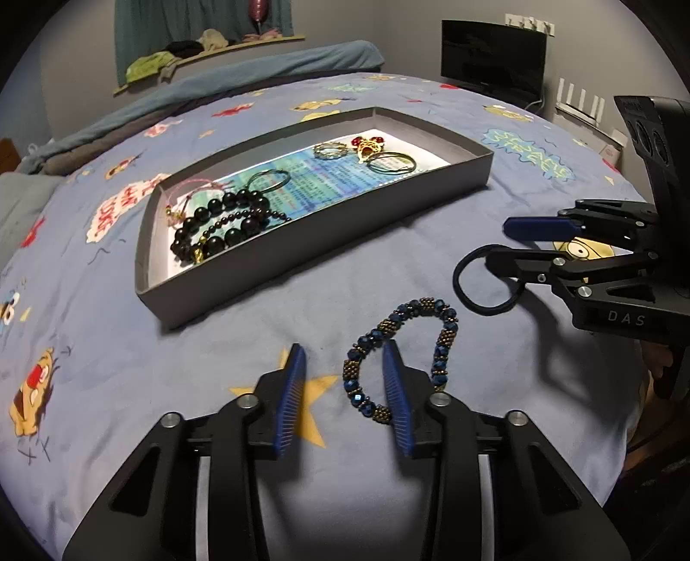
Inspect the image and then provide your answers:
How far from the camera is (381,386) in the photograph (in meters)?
0.12

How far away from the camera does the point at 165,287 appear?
120 mm

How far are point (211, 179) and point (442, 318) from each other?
274 millimetres

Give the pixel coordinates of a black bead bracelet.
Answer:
(215, 225)

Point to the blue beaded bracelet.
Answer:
(440, 341)

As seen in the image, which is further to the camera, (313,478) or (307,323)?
(307,323)

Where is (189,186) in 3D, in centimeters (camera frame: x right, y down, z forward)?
(-17.5, -11.1, 24.8)

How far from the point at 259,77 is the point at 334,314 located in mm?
1160

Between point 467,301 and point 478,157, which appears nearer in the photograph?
point 467,301

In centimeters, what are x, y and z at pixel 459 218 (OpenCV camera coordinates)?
(8.4, -4.9, 17.9)

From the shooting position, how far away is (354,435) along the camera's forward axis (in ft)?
0.34

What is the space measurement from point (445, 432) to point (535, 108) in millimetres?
1573

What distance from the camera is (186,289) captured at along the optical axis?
0.422 ft

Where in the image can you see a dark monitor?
[492,56]

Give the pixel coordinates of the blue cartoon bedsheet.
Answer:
(107, 354)

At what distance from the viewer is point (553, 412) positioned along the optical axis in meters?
0.10

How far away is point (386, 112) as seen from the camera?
0.29m

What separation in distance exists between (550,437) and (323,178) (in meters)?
0.27

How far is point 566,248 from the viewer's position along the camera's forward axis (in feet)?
0.53

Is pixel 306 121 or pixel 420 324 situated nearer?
pixel 420 324

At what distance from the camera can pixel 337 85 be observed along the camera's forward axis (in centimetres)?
67.4
